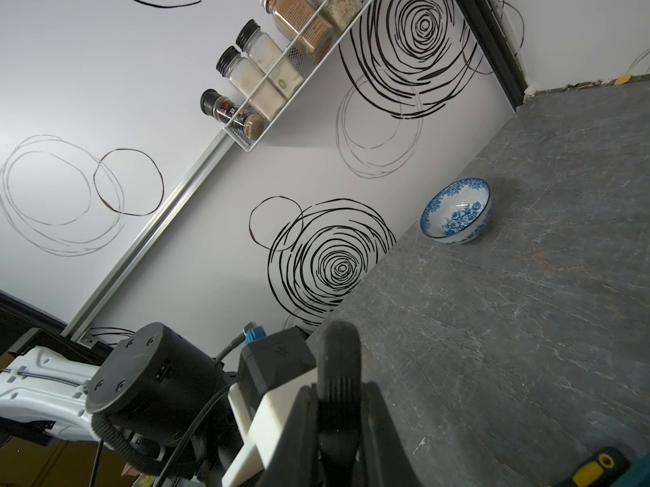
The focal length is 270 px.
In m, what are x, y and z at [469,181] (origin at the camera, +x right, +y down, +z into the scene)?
(0.242, -0.098, 0.445)

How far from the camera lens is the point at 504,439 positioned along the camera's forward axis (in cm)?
25.8

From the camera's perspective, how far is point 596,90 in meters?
0.423

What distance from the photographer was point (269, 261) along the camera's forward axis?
0.637 meters

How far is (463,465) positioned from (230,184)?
0.549 m

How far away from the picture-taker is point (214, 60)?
48.5 cm

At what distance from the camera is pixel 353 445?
0.067 m

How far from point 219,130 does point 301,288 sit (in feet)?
1.206

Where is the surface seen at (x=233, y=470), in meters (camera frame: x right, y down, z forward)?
(-0.047, 0.109, 0.143)

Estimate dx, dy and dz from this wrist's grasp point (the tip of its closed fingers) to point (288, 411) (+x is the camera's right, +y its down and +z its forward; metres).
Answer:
(-0.020, 0.013, 0.015)

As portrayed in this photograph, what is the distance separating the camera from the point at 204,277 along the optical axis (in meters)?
0.623

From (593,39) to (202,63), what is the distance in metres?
0.655

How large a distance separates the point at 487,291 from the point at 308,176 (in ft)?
1.295

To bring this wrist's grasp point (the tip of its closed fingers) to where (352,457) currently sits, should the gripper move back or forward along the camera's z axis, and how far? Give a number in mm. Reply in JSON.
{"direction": "back", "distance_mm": 30}

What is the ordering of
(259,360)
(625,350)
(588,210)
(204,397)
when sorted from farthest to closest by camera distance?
(588,210)
(625,350)
(204,397)
(259,360)

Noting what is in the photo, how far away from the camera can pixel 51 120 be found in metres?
0.478

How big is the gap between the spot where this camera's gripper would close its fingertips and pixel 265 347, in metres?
0.049

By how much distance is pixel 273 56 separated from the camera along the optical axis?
1.376 ft

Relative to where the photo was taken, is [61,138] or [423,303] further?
[61,138]

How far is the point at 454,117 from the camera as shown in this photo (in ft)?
1.960

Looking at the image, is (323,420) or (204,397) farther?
(204,397)

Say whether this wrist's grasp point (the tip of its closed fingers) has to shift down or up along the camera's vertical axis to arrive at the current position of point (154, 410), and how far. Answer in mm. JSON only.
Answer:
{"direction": "down", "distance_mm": 45}

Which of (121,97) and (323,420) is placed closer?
(323,420)

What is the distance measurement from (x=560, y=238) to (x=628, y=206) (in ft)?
0.226

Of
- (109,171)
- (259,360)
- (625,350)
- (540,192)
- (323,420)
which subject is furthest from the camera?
(109,171)

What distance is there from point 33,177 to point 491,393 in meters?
0.772

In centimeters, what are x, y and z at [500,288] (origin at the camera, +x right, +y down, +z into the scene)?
(23.4, 5.6, 35.2)
